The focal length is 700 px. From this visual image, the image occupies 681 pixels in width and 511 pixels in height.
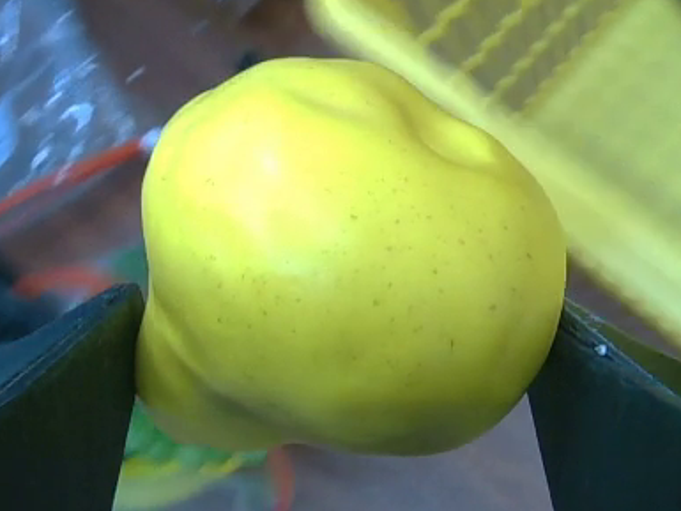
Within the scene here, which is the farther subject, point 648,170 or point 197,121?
point 648,170

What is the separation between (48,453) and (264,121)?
0.190ft

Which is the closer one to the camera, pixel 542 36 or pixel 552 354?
pixel 552 354

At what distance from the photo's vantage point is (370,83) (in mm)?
118

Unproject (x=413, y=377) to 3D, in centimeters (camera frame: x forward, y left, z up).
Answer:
(10.5, -1.1, -1.8)

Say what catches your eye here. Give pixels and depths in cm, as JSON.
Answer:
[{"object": "yellow pear-like fruit", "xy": [352, 253], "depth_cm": 10.1}]

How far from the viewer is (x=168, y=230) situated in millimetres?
110

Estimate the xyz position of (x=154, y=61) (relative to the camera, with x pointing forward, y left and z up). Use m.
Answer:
(0.553, 0.150, 0.157)

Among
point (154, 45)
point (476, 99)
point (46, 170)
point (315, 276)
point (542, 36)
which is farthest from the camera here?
point (154, 45)

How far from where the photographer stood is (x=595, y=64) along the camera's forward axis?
45.0 cm

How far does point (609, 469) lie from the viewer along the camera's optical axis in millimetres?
102

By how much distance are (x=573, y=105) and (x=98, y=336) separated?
39.9 centimetres

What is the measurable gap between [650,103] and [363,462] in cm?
29.0

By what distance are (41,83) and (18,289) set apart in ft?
1.120

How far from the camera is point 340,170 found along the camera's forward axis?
10.4 cm

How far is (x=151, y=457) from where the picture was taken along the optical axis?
366 mm

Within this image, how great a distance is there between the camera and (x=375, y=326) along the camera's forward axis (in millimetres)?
102

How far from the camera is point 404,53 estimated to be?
0.231 meters
